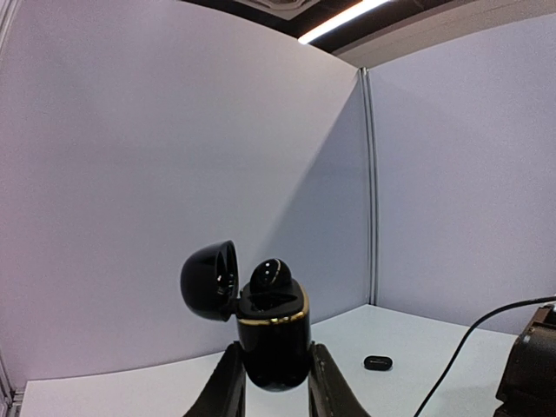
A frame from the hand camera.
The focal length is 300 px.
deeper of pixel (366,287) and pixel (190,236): pixel (366,287)
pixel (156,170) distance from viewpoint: 62.6 cm
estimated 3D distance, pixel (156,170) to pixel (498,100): 97.4 cm
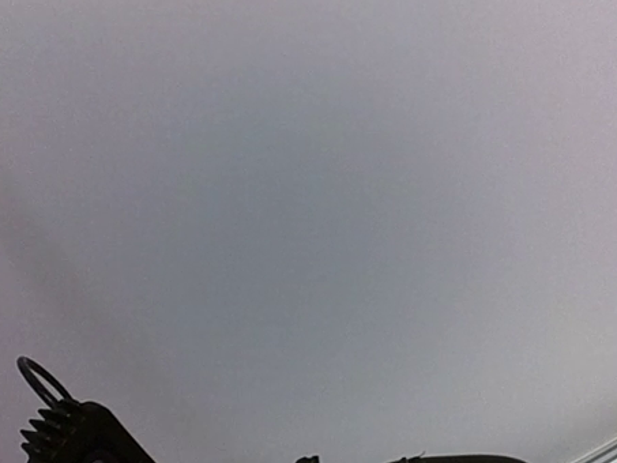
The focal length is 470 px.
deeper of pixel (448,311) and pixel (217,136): pixel (448,311)
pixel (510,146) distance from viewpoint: 44.4 cm
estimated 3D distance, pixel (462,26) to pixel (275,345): 36.2 cm
